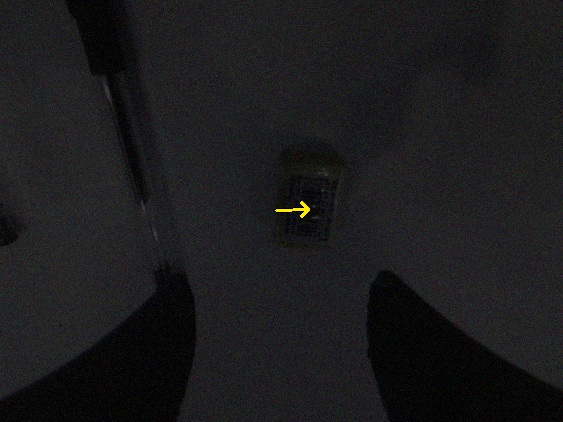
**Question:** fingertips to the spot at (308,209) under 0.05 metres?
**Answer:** Yes

